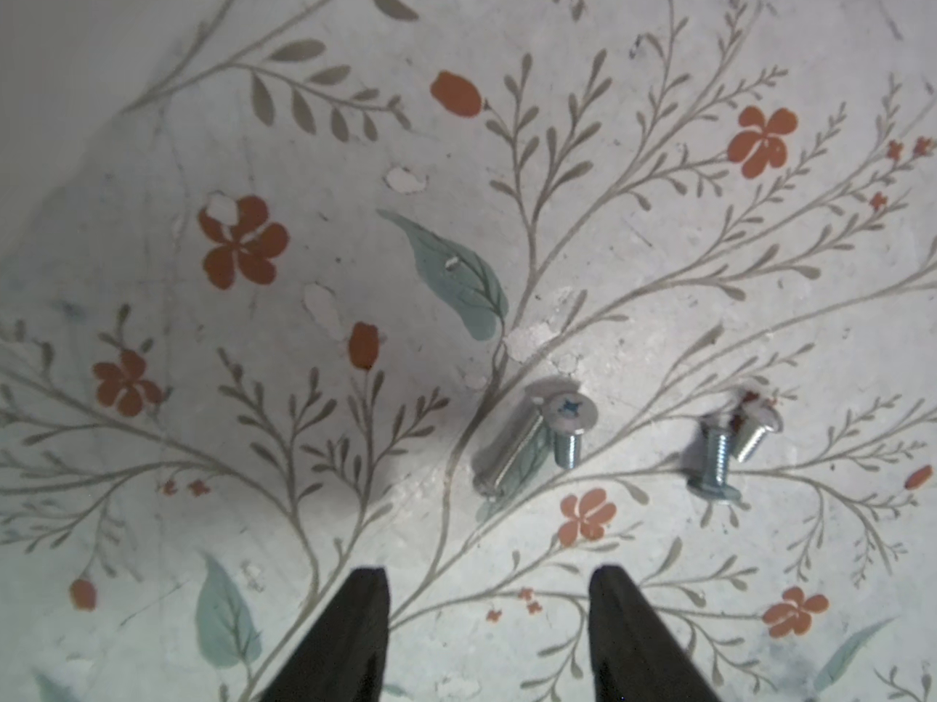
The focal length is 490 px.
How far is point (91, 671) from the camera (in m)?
0.115
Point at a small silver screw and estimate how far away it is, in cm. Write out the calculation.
Location: (571, 412)
Edges: (565, 393), (581, 454)
Size in pixels = sqrt((581 - 565)^2 + (454 - 393)^2) = 63 px
Physical size ≈ 1.5 cm
Distance from the camera = focal length * physical size / size in pixels = 490 * 1.5 / 63 = 11.7 cm
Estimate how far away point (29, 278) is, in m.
0.089
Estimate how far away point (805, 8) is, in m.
0.095
